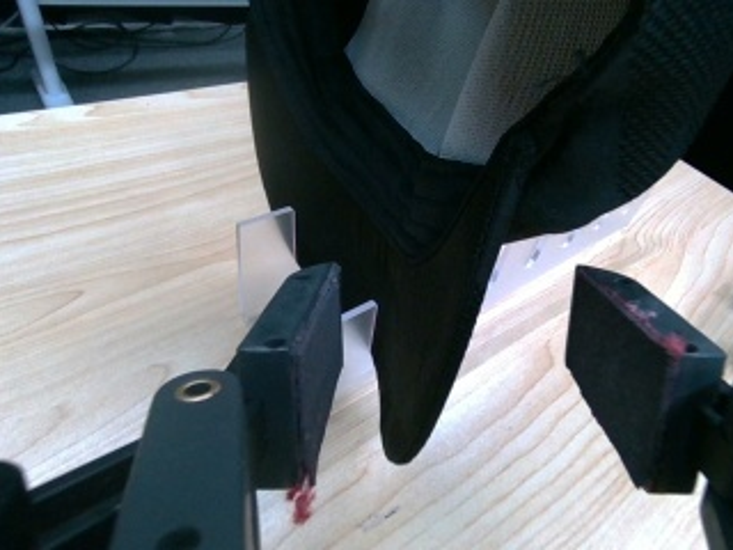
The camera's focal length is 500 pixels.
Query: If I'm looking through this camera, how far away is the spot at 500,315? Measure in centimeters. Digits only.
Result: 29.8
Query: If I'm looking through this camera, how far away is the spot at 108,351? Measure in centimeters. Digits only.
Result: 24.1
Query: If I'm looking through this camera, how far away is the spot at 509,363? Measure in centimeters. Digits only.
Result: 27.5
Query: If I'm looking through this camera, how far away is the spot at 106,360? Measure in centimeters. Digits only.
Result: 23.8
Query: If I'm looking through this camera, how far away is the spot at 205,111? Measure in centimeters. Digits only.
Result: 39.4
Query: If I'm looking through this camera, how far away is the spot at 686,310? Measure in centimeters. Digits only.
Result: 32.7
